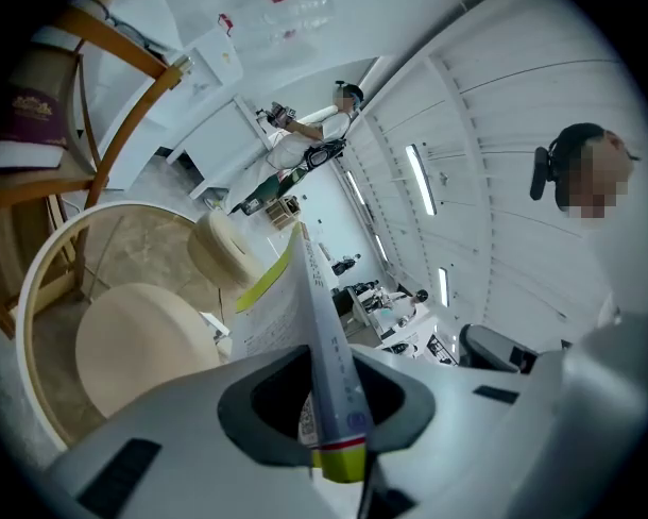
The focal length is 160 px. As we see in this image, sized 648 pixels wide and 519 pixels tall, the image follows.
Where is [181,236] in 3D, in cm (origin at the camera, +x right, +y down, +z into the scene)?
(-36.7, -6.2, 32.7)

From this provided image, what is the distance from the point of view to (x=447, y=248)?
9.854 feet

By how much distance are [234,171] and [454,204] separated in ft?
10.536

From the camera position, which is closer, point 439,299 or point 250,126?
point 250,126

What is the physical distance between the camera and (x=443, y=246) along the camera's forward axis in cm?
311.4

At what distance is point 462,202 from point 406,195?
58.86 inches

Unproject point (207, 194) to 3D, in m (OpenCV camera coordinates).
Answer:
(-1.204, -0.692, 1.380)

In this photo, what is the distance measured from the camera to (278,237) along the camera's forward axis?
3304 millimetres

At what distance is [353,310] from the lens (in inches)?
84.72

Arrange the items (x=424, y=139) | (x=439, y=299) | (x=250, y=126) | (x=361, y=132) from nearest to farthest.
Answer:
(x=250, y=126) → (x=424, y=139) → (x=361, y=132) → (x=439, y=299)

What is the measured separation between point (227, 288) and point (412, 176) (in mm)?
3700

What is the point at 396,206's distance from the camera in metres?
4.094

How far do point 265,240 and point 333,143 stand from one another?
1675 mm

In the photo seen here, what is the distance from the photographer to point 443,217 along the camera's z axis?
2.683 metres

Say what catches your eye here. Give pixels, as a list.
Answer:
- book [324, 320]
- round beige seat [141, 336]

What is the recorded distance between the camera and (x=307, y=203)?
5.250 metres

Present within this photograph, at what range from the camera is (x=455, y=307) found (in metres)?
3.622

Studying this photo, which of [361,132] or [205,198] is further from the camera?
[361,132]
